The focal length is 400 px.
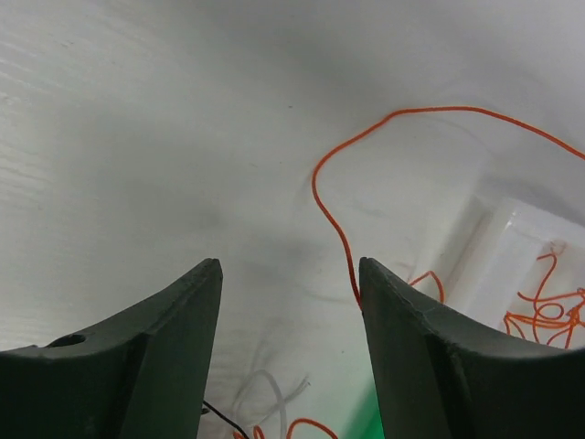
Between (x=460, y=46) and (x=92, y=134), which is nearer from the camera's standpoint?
(x=92, y=134)

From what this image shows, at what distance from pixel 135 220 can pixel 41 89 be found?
0.179 ft

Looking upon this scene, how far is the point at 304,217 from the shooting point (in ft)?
0.617

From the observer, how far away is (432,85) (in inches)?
7.71

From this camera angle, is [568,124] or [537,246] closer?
[537,246]

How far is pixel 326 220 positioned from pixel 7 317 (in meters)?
0.137

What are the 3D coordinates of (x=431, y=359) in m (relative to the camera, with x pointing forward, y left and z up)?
(0.071, -0.025, -0.025)

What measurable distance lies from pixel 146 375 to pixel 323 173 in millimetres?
129

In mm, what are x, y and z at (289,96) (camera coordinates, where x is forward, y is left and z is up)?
(165, 1, 51)

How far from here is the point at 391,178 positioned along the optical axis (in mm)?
204

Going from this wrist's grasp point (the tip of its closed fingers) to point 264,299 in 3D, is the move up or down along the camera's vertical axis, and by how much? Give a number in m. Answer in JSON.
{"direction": "down", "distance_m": 0.022}

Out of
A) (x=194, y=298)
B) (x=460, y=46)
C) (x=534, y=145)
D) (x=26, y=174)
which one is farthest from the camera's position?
(x=534, y=145)

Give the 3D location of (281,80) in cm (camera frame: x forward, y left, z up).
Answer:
(16.2, 0.5, 5.7)

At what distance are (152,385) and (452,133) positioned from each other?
0.633 ft

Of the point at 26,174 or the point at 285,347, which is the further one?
the point at 285,347

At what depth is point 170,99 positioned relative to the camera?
0.478 feet

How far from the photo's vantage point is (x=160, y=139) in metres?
0.149

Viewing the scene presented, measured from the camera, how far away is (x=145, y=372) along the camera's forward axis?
7.3cm

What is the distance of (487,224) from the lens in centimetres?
22.0

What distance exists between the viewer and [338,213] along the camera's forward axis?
0.196 metres

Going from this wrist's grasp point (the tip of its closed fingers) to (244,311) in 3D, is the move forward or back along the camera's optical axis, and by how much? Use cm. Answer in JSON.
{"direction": "forward", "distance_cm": 4.1}

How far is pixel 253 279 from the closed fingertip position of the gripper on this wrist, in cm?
4.3

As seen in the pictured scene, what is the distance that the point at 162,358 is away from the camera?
0.082 metres

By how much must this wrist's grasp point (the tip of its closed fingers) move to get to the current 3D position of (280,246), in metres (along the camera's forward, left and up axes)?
(0.038, 0.004, 0.005)

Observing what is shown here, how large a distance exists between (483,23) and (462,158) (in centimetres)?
6.9

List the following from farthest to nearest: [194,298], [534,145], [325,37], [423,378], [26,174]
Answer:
[534,145], [325,37], [26,174], [194,298], [423,378]

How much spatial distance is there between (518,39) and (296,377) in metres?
0.220
